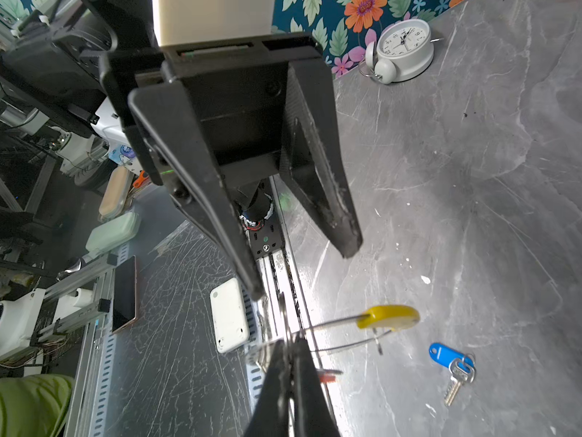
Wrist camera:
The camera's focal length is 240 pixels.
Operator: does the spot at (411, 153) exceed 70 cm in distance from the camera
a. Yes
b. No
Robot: b. No
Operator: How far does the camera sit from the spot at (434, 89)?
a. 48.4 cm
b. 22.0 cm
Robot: a. 48.4 cm
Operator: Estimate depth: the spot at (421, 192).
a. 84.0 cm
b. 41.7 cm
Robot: b. 41.7 cm
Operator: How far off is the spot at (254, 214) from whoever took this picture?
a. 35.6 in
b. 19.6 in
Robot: b. 19.6 in
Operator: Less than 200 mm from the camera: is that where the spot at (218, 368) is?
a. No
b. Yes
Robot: a. No
